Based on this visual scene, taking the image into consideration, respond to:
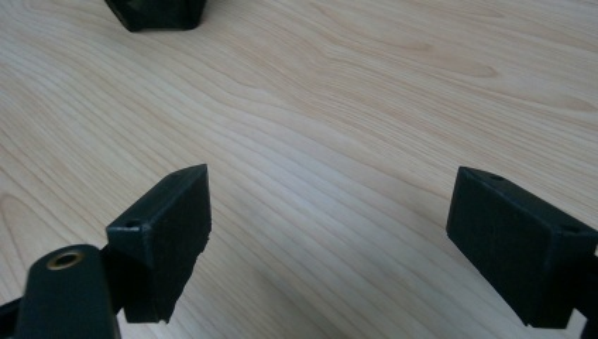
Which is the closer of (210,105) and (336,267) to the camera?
(336,267)

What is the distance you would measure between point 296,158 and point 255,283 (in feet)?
0.203

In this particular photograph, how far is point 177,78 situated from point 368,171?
0.438ft

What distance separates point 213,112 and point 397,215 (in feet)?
0.371

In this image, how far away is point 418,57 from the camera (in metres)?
0.193

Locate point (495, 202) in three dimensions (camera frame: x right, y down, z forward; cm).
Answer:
(4.9, 0.8, 7.6)

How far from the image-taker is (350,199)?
139 mm

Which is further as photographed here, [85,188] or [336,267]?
[85,188]

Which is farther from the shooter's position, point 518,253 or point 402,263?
point 402,263

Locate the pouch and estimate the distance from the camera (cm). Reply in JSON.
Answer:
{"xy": [160, 16], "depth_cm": 21.5}

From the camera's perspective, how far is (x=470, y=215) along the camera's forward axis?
0.279ft

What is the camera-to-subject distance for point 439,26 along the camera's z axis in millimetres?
211

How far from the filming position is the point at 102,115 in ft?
0.586

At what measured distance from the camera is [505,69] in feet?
0.599

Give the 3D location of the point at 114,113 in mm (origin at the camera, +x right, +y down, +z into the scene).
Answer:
(-107, -32, 178)

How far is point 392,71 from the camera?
187mm

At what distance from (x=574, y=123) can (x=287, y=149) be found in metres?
0.149

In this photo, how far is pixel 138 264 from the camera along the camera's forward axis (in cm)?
6.4
